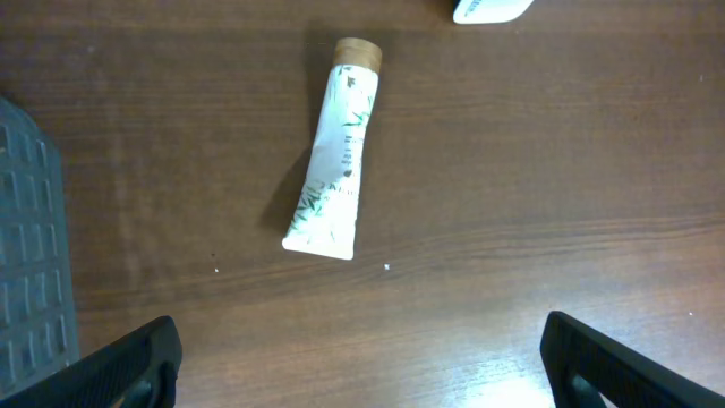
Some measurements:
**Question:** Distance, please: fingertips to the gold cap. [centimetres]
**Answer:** Approximately 31.0 cm.

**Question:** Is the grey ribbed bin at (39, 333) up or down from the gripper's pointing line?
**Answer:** Go down.

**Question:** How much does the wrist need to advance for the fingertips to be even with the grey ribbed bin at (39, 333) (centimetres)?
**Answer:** Around 11.9 cm forward.

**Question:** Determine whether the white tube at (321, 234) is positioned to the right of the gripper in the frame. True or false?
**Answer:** false

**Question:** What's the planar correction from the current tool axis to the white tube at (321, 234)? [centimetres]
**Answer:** The gripper should go 4.1 cm left and 10.9 cm down.

